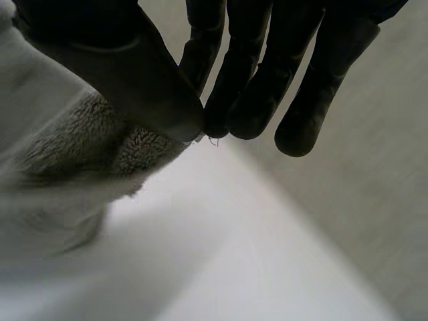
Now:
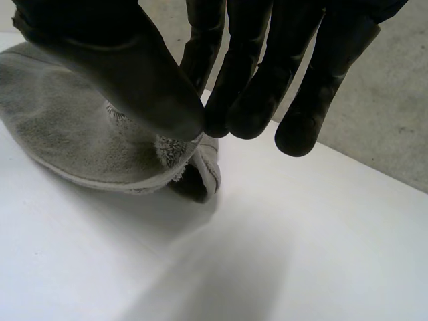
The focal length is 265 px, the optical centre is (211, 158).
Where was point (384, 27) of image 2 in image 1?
[377, 108]
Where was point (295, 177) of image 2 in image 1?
[238, 228]
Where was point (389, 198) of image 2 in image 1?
[321, 275]
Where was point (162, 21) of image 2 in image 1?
[172, 9]
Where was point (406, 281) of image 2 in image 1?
out of view
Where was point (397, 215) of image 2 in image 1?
[322, 297]
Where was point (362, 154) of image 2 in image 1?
[314, 218]
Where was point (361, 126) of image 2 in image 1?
[323, 192]
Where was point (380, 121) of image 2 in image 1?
[342, 195]
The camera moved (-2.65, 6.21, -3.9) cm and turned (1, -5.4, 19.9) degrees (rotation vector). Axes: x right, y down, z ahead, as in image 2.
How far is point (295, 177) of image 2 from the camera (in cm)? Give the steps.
In image 1: (238, 228)
Lens distortion: small
Without the rotation = (238, 228) rotated by (-1, 5.4, -19.9) degrees = (287, 216)
Parallax in y = 216 - 177 = 39 px
Pixels from centre = 216 - 158 = 58 px
Depth = (focal length × move down - pixels from centre × move ahead) / parallax = (265 × 6.21 - 58 × (-3.9)) / 39 = (1645.65 - (-226.2)) / 39 = 1871.85 / 39 = 48.0 cm
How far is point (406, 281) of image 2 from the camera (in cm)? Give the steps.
In image 1: out of view, so can't triangulate
Estimated depth ≈ 32.6 cm
